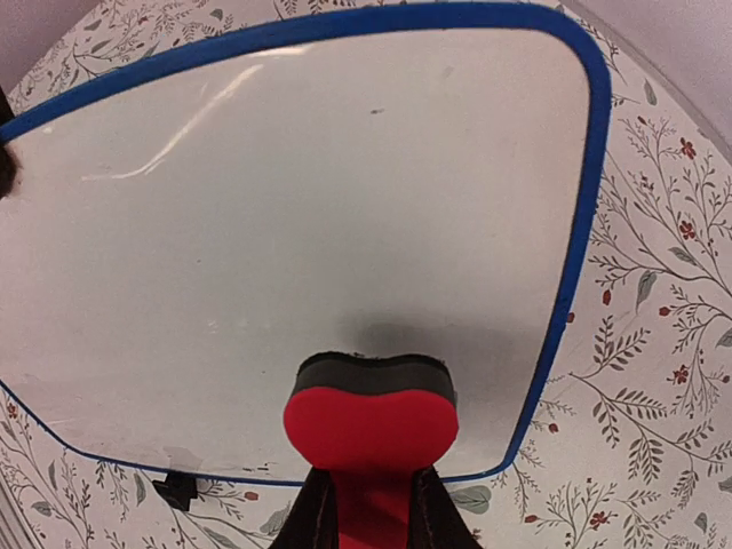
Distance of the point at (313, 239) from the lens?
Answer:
about 0.097 meters
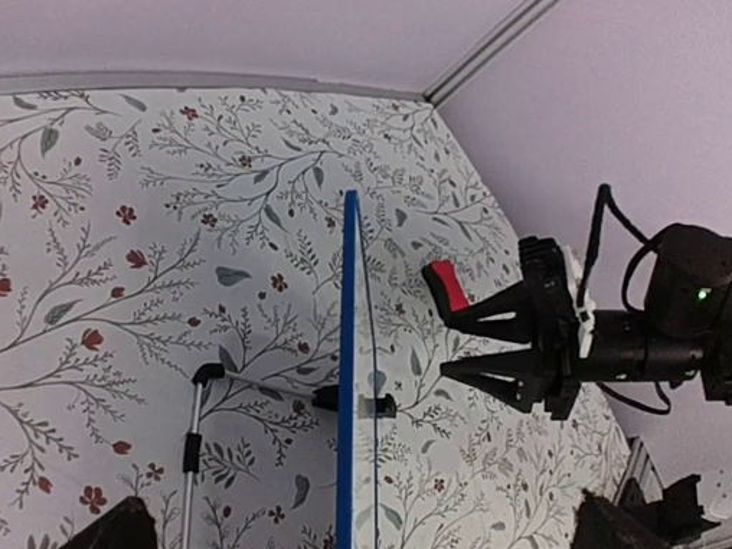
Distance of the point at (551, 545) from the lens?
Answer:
about 0.482 meters
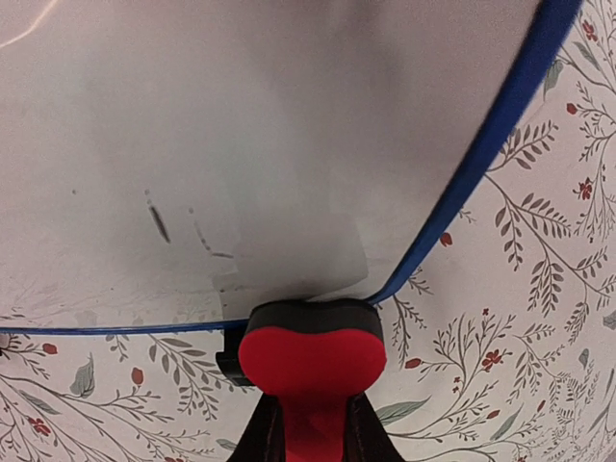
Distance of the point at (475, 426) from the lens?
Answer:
about 0.160 meters
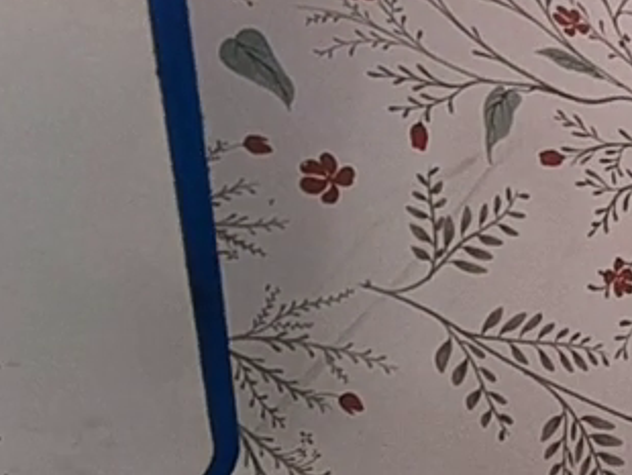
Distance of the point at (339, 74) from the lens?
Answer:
about 0.229 meters
